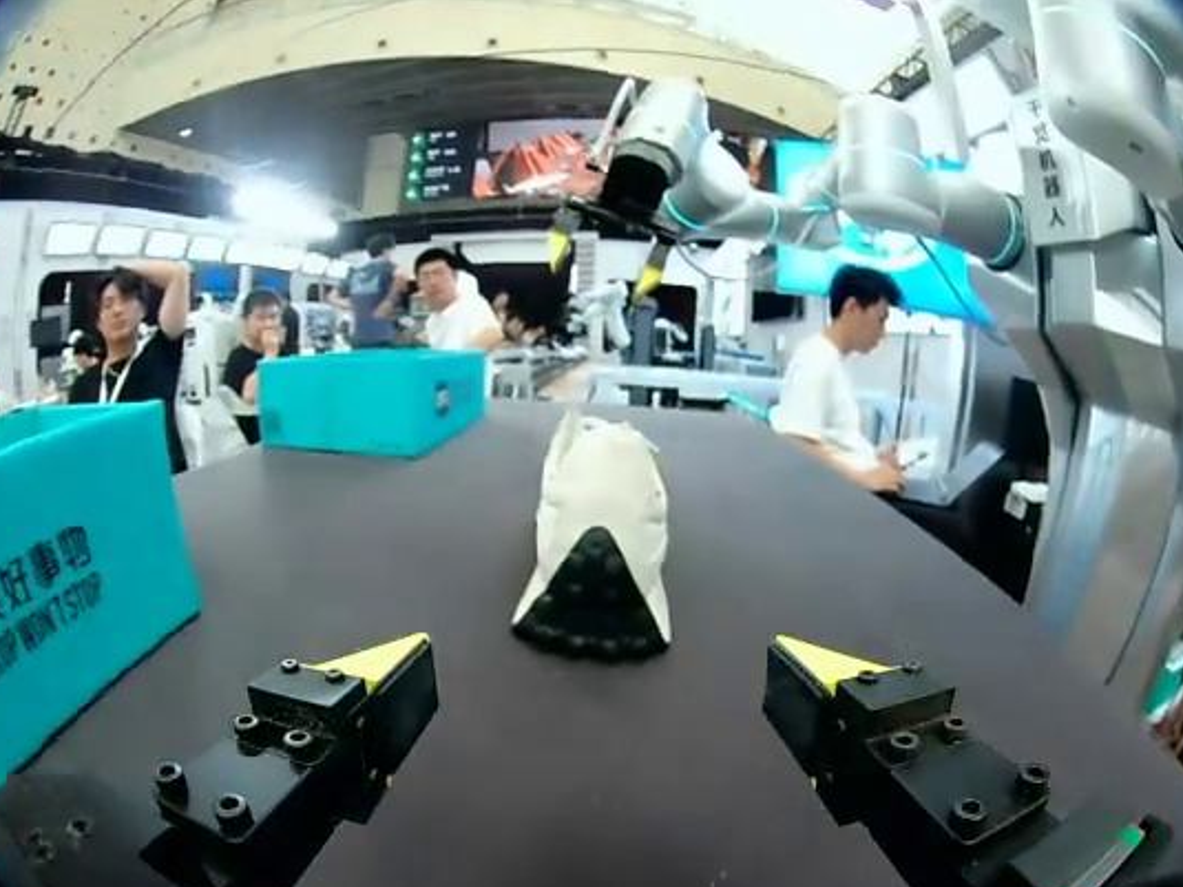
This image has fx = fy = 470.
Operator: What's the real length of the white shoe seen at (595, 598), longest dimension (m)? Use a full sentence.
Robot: Physically, the white shoe seen at (595, 598) is about 0.126 m in length.
